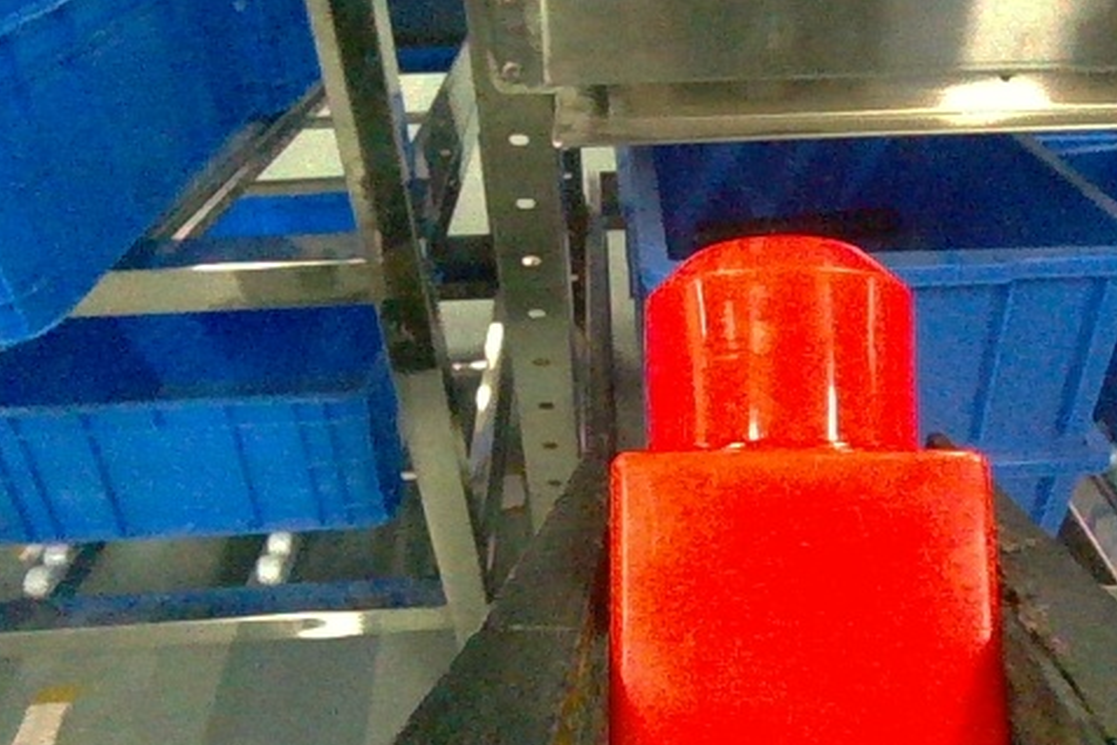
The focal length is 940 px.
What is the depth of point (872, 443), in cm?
8.2
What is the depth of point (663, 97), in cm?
48.7
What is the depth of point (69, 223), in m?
0.575
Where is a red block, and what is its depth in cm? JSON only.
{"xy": [799, 570], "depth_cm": 7.5}
